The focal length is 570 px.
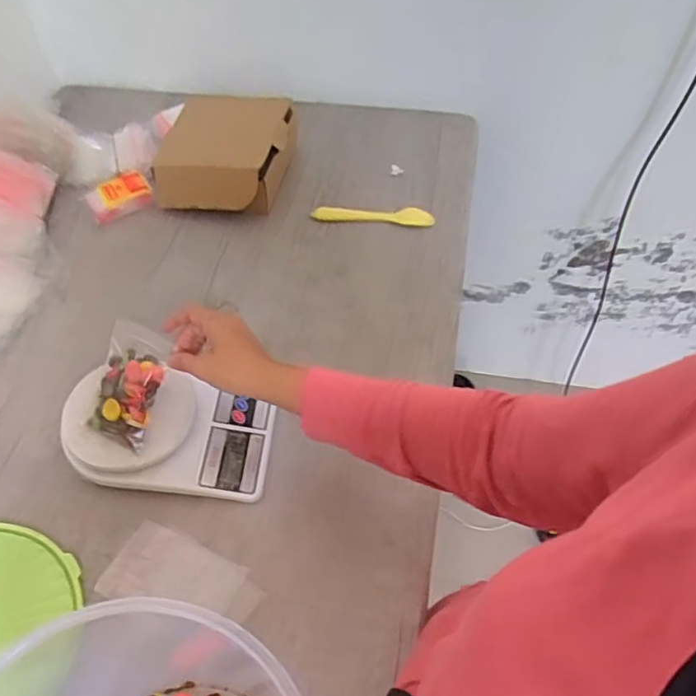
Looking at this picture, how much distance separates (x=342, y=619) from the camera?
0.474 meters

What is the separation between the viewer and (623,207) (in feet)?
3.525

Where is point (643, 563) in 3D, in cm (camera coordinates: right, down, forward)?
(11.3, 8.4, 22.2)

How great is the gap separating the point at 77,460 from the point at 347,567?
28.2 cm

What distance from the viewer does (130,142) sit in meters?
0.903

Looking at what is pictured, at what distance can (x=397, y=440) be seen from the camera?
0.441 meters

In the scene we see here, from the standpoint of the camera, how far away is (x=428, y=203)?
2.768ft

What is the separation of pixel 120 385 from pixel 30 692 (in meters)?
0.273

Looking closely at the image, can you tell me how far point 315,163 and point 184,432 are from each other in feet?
1.490

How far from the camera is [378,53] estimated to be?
2.670 ft

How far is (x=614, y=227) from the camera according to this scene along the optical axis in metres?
1.108

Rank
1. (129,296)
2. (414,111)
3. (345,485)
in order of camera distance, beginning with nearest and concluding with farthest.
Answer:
(345,485) → (129,296) → (414,111)

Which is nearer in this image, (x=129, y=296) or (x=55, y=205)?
(x=129, y=296)

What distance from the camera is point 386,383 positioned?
0.456 m

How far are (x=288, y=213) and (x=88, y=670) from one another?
602 mm

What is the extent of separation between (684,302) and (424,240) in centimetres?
71.3

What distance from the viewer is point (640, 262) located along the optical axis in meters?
1.165

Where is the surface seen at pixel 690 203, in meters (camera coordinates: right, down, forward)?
(0.560, -0.227, 1.060)

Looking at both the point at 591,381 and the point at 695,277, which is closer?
the point at 695,277

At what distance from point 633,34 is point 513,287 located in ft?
1.581

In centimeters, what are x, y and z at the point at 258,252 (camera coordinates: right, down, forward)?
(-11.6, -11.5, 74.4)

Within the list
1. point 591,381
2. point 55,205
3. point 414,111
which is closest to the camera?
point 55,205

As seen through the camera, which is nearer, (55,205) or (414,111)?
(55,205)
